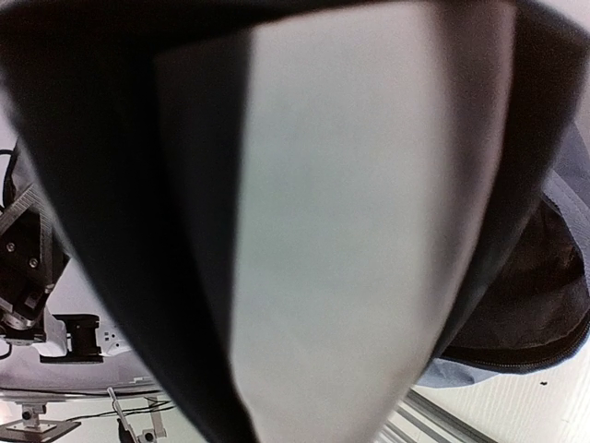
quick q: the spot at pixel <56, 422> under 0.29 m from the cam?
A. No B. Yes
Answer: A
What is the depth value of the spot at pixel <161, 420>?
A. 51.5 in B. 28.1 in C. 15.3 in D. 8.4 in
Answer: B
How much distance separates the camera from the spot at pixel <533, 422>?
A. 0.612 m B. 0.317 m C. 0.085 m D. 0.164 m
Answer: D
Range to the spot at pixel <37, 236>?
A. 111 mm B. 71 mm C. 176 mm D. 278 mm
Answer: C
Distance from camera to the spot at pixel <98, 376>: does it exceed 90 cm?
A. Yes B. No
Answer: B
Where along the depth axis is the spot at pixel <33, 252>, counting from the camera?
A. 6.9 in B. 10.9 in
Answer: A
